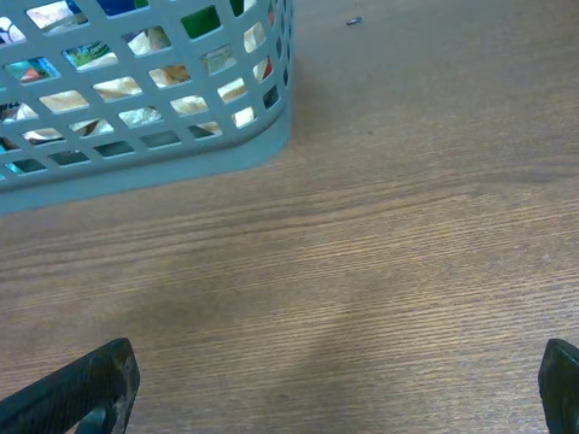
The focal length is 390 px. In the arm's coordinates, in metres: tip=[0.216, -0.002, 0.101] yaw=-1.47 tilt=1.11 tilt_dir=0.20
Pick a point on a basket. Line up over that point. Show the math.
Basket: pixel (132, 98)
Going straight down, the gripper lands: below the image
Offset right in the image ≈ -0.147 m
Offset up in the image ≈ 0.186 m
Image right, in the arm's axes = (cos(yaw), sin(yaw)) = (cos(-1.47), sin(-1.47)) = (0.101, -0.995)
Image up, in the arm's axes = (-sin(yaw), cos(yaw)) = (0.995, 0.101)
Move = offset right · image right + offset up · image up = -0.147 · (0.101, -0.995) + 0.186 · (0.995, 0.101) = (0.170, 0.165) m
New position = tip + move = (0.216, -0.002) + (0.170, 0.165) = (0.386, 0.163) m
Length of the move = √(0.170² + 0.165²) = 0.237 m
Lined up already (within 0.02 m)? 0.237 ≥ 0.02, so no
